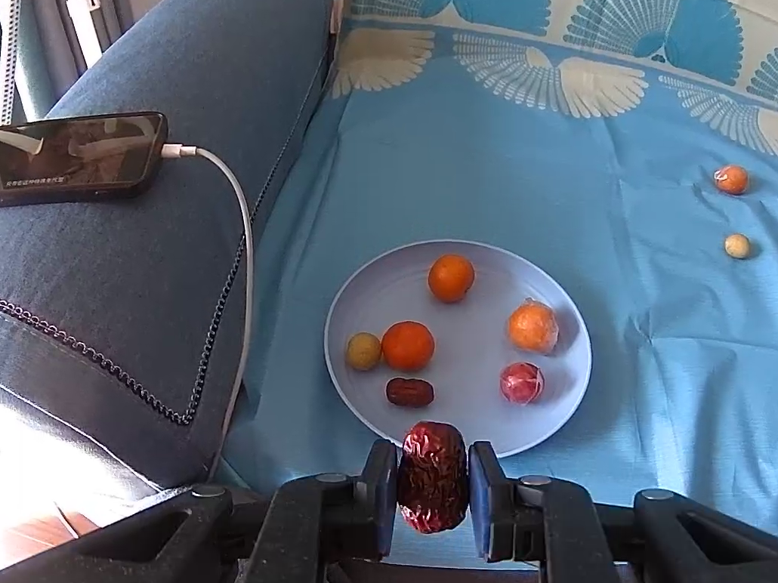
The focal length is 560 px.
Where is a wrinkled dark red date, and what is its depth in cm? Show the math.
Pixel: (433, 479)
Edge pixels: (433, 422), (433, 532)
Span in pixels = 532 - 422 = 110 px
Real span ≈ 2.9 cm
Depth = focal length × real span / span in pixels = 560 × 2.9 / 110 = 14.8 cm
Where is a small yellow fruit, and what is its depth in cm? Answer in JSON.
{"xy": [361, 347], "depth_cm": 40.7}
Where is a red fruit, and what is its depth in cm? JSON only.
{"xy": [520, 380], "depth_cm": 39.9}
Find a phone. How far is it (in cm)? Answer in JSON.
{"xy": [72, 159], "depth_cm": 29.9}
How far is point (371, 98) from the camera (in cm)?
64.6
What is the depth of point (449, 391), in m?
0.41
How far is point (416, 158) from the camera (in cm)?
57.6
